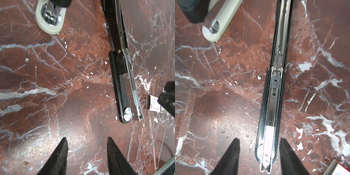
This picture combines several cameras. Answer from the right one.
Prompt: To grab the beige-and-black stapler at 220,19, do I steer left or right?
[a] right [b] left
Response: b

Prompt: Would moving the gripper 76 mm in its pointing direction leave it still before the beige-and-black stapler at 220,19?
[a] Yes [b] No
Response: a

